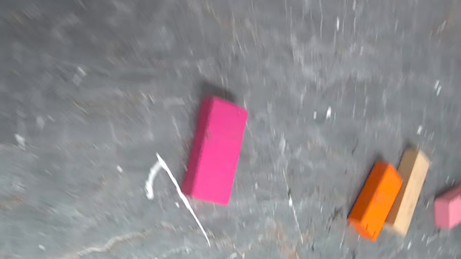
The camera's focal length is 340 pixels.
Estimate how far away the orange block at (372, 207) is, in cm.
29.9
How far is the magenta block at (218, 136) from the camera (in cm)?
20.3
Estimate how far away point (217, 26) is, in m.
0.228
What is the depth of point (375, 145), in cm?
32.0
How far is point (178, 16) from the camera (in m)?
0.214
